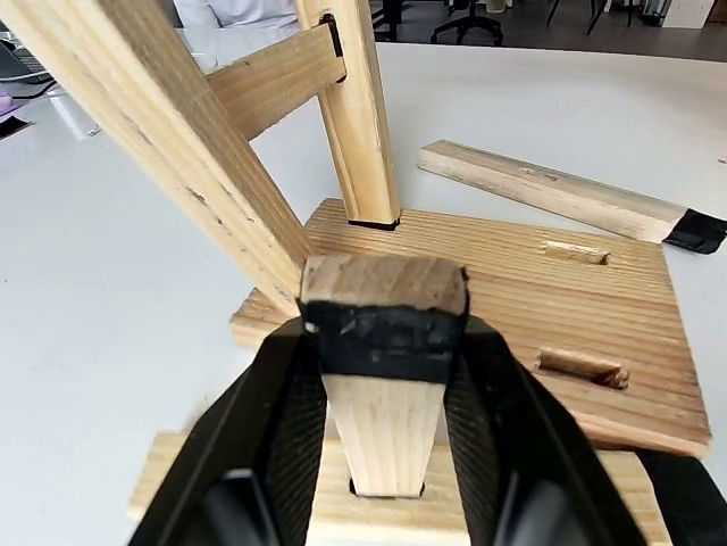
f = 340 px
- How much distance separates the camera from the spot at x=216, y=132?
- That's 106 millimetres.
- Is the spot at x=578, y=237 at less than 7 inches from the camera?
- Nope.
